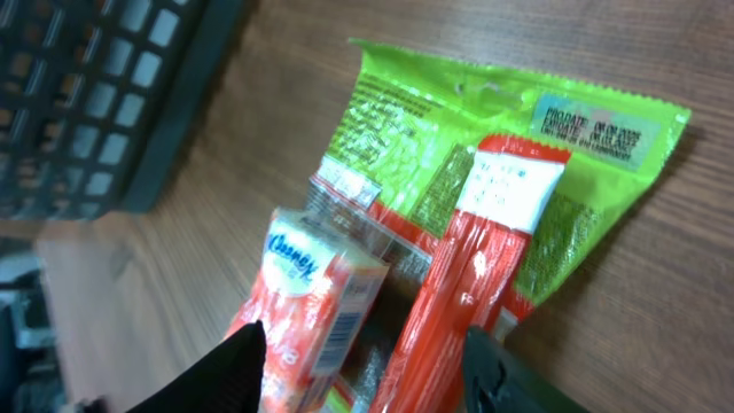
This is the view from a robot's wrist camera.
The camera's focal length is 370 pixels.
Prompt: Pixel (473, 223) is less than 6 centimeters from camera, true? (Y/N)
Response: N

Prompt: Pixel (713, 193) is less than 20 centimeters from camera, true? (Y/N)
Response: Y

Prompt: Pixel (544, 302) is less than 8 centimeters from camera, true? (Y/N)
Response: N

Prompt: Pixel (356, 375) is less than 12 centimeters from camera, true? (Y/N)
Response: N

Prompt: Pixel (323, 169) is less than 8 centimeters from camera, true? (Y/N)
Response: N

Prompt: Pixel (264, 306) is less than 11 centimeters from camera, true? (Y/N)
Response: N

